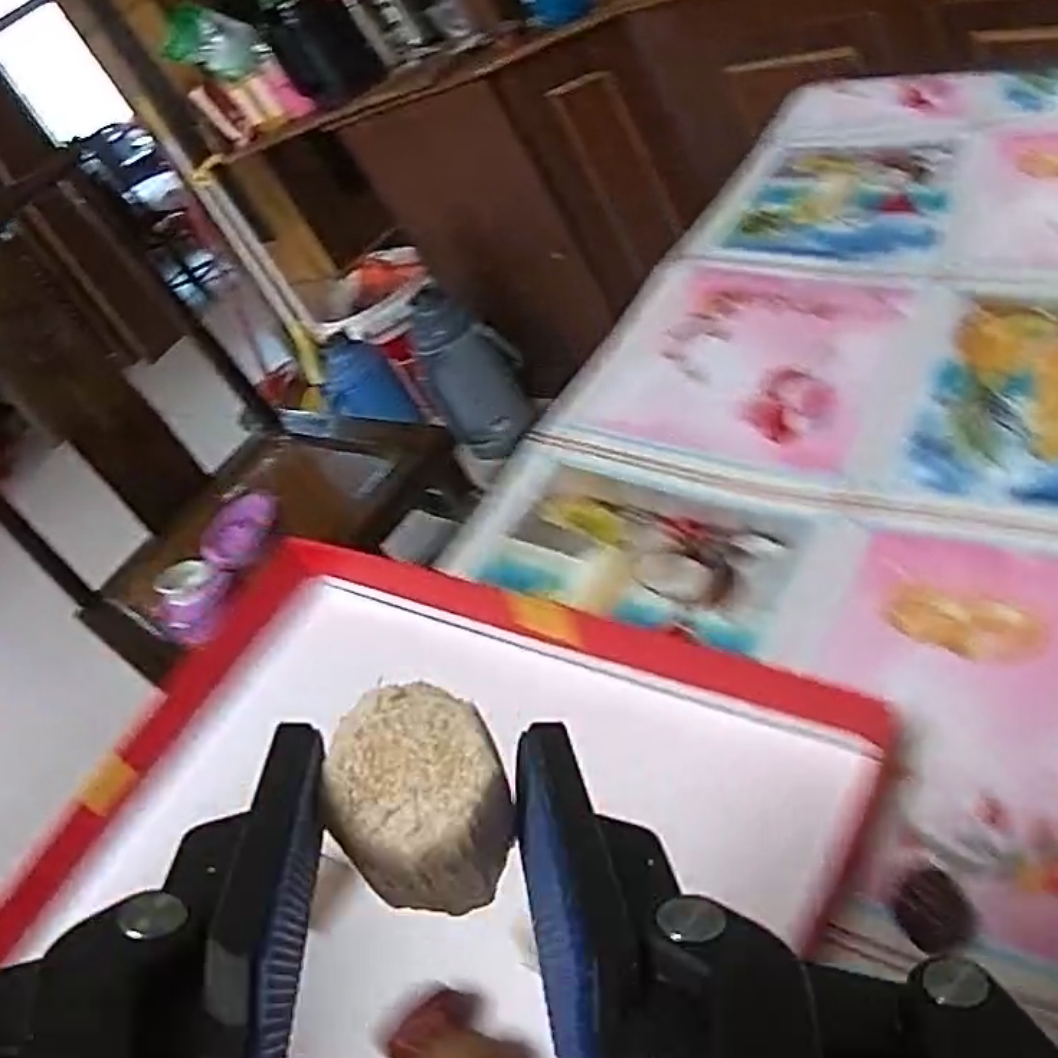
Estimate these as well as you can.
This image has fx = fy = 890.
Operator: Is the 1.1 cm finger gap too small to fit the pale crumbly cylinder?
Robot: Yes
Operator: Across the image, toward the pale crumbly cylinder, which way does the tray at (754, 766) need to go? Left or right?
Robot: Left
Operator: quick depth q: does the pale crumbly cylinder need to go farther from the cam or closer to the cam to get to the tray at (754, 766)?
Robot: Farther
